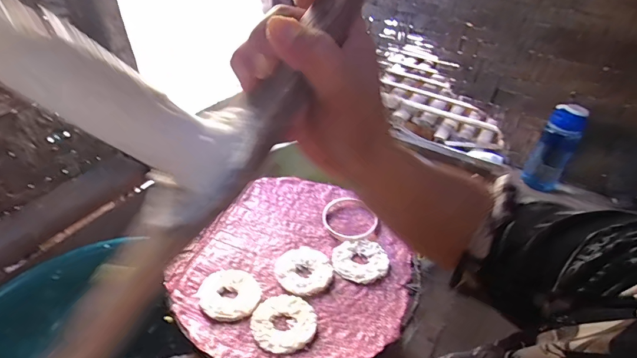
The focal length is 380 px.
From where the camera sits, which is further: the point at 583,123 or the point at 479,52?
the point at 479,52

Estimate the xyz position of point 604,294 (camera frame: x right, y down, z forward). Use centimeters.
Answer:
(17.9, 7.2, 23.7)

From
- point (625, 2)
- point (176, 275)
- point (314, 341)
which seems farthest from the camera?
point (625, 2)

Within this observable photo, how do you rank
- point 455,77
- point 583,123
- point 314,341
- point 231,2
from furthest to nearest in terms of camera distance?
point 231,2
point 455,77
point 583,123
point 314,341

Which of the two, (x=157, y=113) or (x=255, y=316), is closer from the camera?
(x=157, y=113)

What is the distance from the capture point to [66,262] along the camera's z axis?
1.853 ft

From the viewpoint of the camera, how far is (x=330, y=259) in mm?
568

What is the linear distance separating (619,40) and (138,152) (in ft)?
2.840

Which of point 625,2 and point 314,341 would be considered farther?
point 625,2

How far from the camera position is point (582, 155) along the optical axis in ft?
2.570

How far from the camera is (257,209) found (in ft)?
2.140

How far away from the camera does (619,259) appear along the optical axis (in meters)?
0.235

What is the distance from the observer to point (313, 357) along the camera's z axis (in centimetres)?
45.5

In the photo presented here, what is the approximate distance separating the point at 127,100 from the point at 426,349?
0.662 m

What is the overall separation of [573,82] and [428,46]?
323mm

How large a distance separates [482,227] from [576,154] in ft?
2.079

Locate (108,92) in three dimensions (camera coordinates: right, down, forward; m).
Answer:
(-0.084, -0.035, 0.150)

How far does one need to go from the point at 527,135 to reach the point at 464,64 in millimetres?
217

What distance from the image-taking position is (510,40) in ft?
2.597

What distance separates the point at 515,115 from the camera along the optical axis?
855 mm

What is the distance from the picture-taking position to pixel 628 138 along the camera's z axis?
2.414 feet

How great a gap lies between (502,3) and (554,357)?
766 mm

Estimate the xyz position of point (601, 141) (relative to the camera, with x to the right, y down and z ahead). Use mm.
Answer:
(566, -75, 755)
